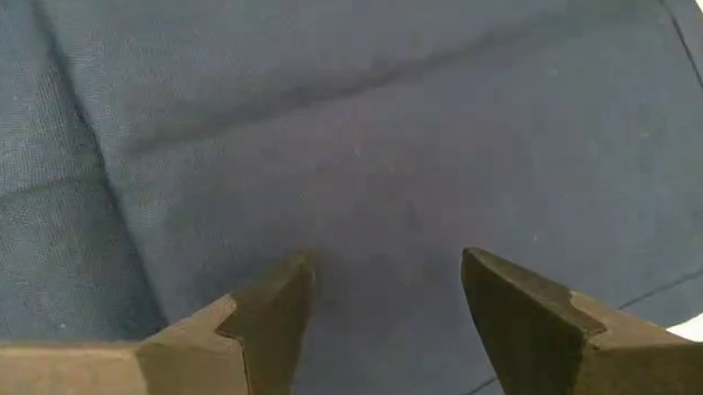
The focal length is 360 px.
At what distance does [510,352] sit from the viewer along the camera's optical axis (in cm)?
7.9

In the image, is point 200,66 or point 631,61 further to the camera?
point 631,61

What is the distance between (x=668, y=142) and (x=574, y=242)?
58mm

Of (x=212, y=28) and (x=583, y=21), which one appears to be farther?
(x=583, y=21)

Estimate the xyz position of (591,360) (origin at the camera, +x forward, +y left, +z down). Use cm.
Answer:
(5.6, -3.8, 2.6)

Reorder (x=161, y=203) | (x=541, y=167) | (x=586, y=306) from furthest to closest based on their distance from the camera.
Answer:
1. (x=541, y=167)
2. (x=161, y=203)
3. (x=586, y=306)

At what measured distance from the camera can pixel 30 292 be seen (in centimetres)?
9.2

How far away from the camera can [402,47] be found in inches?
4.63

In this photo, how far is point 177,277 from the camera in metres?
0.099

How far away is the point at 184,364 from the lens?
4.1 centimetres

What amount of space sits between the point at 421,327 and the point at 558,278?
52 mm

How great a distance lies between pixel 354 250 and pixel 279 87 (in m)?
0.054

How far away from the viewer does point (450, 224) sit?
117 millimetres

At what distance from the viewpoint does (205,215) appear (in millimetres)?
101

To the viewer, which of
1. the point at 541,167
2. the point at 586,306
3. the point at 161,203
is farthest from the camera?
the point at 541,167

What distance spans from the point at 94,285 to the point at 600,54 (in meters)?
0.182

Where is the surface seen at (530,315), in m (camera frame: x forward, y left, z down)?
(0.072, -0.036, 0.024)

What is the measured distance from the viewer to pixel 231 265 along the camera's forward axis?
0.102 metres

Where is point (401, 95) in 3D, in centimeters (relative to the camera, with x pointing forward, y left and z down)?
(11.5, -1.6, -3.2)

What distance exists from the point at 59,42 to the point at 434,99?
0.357 feet

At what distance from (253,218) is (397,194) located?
0.044 m

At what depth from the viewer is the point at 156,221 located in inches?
3.89
